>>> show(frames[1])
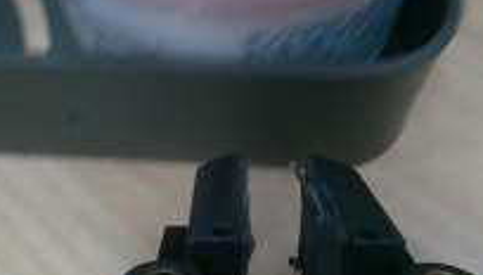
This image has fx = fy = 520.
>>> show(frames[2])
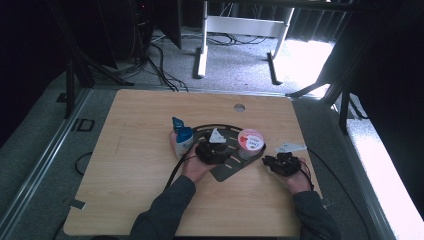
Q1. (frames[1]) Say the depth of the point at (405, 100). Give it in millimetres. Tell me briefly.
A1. Looks like 124 millimetres.

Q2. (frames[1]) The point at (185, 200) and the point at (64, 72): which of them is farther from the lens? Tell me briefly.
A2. That would be the point at (185, 200).

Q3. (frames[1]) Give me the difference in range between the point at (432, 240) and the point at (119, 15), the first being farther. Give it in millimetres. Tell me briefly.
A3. 21 millimetres more distance.

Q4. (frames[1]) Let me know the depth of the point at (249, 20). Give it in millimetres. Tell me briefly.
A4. Roughly 104 millimetres.

